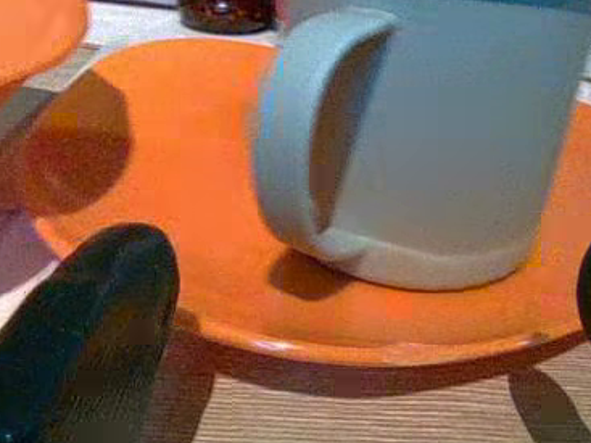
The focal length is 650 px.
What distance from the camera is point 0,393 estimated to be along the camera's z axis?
64 mm

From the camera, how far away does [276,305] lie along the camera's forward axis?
0.15m

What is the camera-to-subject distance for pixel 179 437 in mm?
129

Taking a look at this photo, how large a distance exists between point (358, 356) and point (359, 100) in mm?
54

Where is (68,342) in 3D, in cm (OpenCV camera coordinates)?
(-2.4, 1.3, 7.0)

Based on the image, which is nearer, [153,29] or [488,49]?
[488,49]

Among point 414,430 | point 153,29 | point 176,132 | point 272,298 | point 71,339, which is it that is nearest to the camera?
point 71,339

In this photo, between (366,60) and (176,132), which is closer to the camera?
(366,60)

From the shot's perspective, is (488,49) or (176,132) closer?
(488,49)

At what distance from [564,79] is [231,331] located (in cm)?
9.3

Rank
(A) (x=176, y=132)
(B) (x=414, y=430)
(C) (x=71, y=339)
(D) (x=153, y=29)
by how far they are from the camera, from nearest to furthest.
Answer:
(C) (x=71, y=339) < (B) (x=414, y=430) < (A) (x=176, y=132) < (D) (x=153, y=29)

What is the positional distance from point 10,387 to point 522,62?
116 mm

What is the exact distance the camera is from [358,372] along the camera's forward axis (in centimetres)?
14.6

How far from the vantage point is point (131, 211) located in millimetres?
189

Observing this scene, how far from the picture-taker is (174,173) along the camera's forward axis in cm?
21.5

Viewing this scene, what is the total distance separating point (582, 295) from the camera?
0.348 ft

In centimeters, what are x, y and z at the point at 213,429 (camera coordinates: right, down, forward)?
(-1.6, 4.1, 13.1)

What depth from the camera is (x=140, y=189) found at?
0.661 ft

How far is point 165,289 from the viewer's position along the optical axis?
9.8cm

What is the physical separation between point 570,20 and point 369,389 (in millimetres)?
91

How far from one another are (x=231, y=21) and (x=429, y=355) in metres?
0.33

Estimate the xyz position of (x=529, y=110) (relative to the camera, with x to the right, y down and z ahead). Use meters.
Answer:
(0.053, -0.025, 0.143)

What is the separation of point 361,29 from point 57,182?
105 mm
